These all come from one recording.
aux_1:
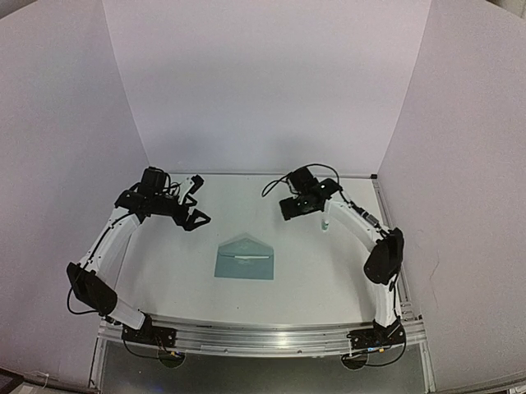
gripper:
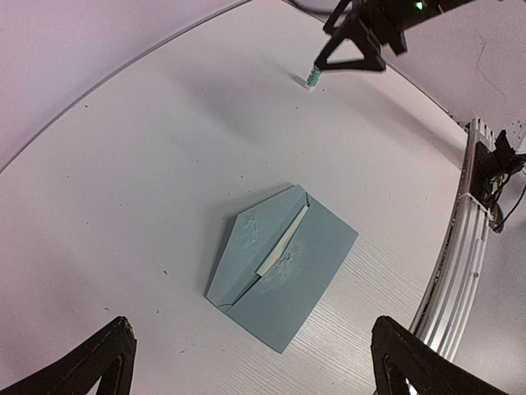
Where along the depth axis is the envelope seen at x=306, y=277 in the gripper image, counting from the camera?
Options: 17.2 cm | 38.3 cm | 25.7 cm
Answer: 38.3 cm
